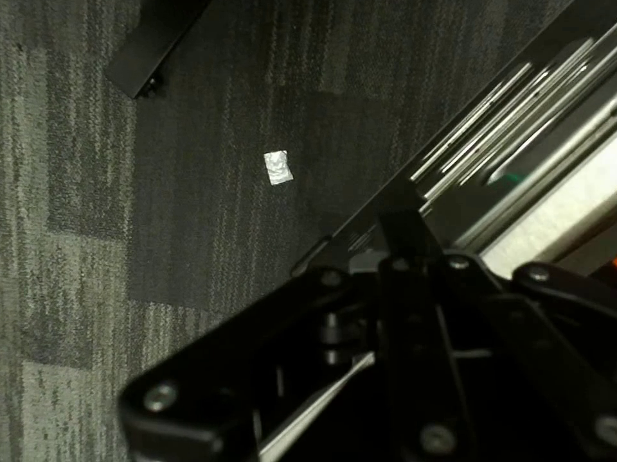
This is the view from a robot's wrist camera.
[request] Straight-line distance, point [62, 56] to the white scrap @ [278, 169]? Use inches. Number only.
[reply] 20
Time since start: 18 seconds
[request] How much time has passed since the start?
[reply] 18 seconds have passed since the start.
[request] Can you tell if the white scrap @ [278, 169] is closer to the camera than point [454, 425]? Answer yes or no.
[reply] no
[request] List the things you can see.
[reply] Patterned carpet, small pale scrap, black gripper, shiny metallic strips, pale panel, dark object
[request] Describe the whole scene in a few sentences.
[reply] The camera looks down at a carpet with patches of grey and dark, streaky texture, where a small crumpled pale scrap is lying. Black gripper parts with visible screws fill the bottom of the view. On the right are shiny metallic strips and a pale panel, and a dark object pokes in at the top left.
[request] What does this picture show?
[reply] It shows a close view past a black gripper toward a patterned carpet with a small silvery-white scrap on it.
